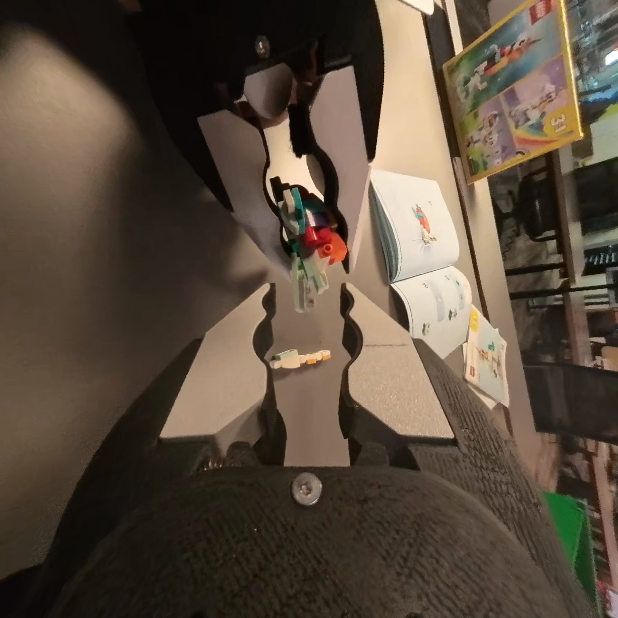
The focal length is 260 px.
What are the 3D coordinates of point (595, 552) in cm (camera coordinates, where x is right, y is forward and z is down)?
(410.8, 371.6, 348.9)

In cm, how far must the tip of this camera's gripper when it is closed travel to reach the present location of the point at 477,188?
52.2

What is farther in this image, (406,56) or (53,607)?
(406,56)

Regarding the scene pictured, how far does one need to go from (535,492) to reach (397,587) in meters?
0.036

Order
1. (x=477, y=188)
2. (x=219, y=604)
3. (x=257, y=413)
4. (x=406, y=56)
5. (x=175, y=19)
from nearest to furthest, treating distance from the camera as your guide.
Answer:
(x=219, y=604) → (x=257, y=413) → (x=175, y=19) → (x=406, y=56) → (x=477, y=188)

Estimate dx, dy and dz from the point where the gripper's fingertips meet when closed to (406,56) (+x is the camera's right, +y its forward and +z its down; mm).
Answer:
(135, 205, -335)

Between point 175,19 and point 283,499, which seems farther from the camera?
point 175,19

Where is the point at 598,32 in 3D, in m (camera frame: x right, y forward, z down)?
(4.139, 3.703, -3.946)

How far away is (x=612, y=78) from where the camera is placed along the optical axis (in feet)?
13.352

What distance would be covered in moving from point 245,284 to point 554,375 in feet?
7.305

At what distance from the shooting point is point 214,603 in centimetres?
3.8

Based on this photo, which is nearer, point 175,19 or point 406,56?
point 175,19

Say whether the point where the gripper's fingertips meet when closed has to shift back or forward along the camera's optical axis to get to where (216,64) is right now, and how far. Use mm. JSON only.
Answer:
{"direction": "back", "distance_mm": 53}

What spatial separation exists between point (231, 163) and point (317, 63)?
0.057 meters

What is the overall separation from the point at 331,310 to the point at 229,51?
0.570 feet

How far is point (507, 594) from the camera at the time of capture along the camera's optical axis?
38 millimetres

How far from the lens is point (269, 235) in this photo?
0.145 metres

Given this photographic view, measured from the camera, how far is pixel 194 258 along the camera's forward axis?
0.162 metres

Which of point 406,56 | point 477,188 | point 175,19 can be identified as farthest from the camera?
point 477,188

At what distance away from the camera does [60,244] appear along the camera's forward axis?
12.3 cm

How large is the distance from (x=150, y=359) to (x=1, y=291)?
0.065 m

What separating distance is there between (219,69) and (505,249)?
276.7 centimetres

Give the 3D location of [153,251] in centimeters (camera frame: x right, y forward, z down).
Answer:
(-8.9, 14.8, -3.3)

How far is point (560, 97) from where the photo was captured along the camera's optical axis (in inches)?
13.93

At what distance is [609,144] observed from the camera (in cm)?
403.6

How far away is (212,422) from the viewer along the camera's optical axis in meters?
0.066

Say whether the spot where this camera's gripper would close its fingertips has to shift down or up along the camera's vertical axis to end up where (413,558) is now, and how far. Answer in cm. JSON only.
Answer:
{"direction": "down", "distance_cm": 5.4}
